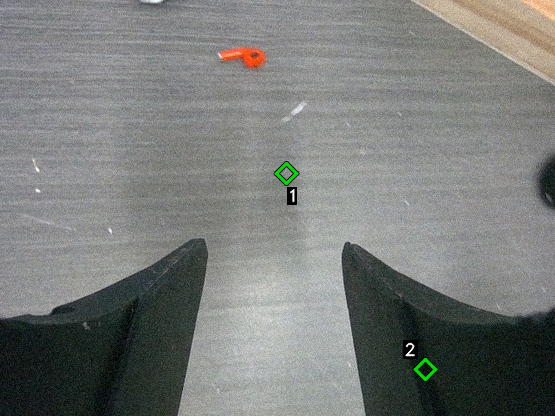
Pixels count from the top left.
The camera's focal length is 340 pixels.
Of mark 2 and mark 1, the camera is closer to mark 2.
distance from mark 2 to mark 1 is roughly 19.7 cm
